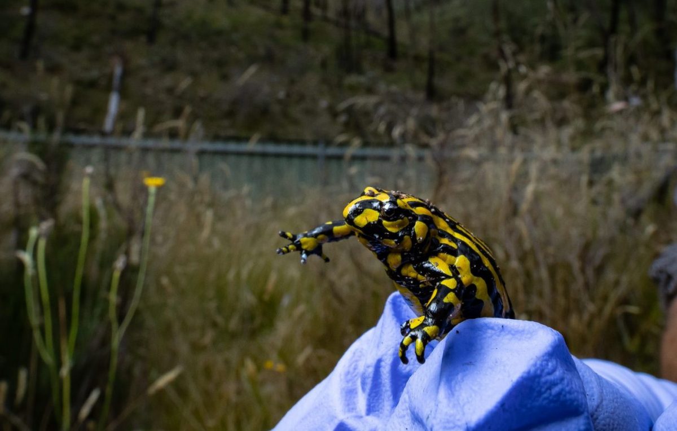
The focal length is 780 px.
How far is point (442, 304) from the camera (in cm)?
7.8
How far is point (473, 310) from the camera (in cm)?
8.5
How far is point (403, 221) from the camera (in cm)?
8.4
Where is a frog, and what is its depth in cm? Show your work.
Location: (417, 261)
Edge pixels: (281, 231), (512, 318)
Size in the image = √((512 − 281)² + (318 − 231)²) = 247 px
Actual size ≈ 2.7 cm
Depth = focal length × actual size ÷ size in the image = 780 × 2.7 ÷ 247 = 8.5 cm
